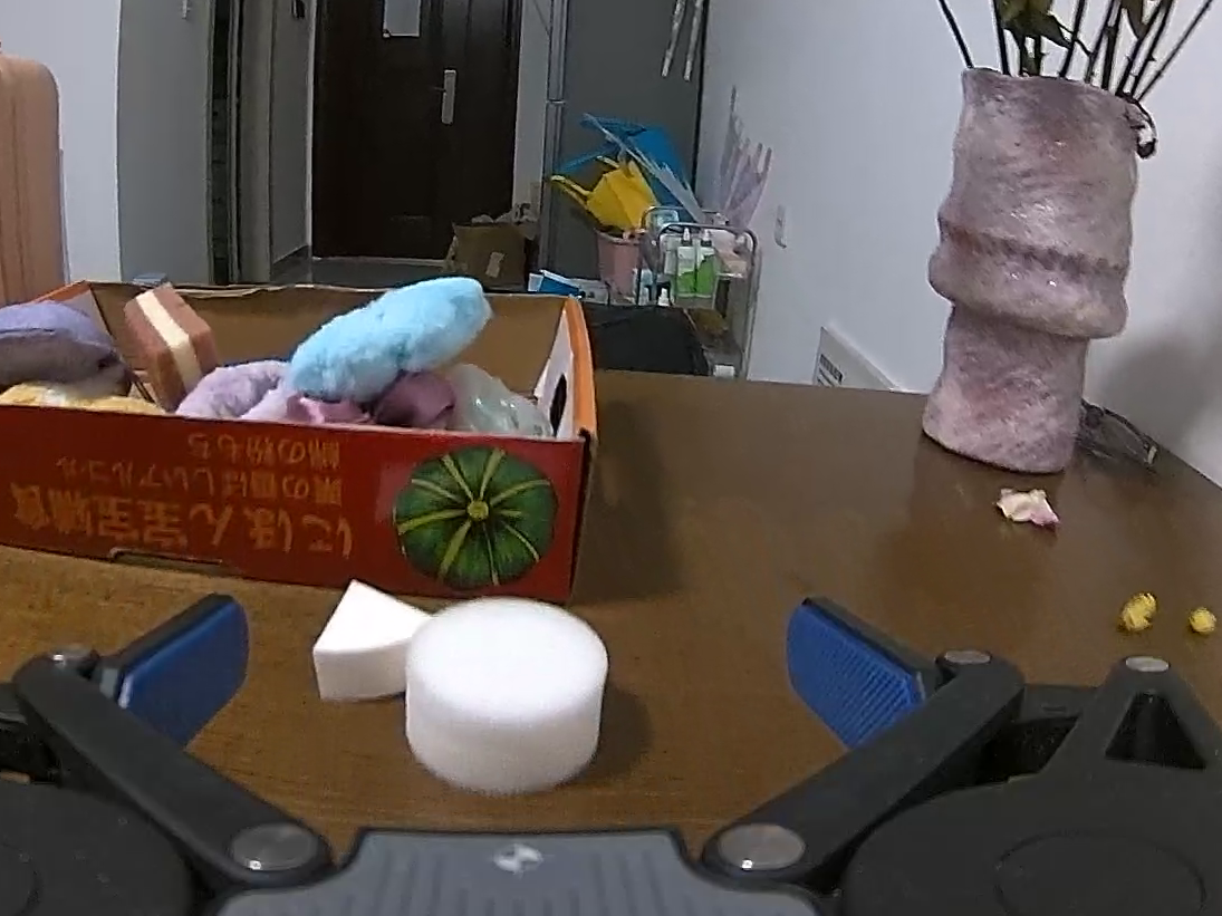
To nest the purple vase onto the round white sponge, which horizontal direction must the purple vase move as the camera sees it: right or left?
left

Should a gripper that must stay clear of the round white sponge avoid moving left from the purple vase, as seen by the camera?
yes

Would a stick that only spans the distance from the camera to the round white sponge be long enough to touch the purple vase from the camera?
no

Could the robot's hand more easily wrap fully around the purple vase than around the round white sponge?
no

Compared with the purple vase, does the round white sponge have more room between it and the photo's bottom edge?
no

